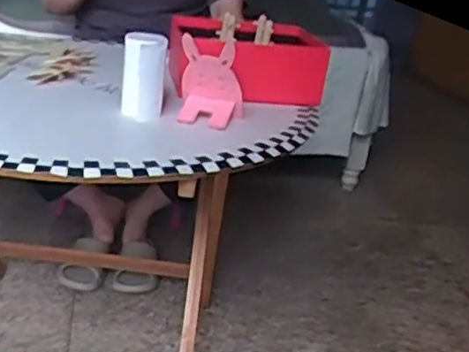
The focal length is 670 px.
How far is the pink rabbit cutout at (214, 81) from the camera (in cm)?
101.4
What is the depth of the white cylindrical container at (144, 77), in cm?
99.9
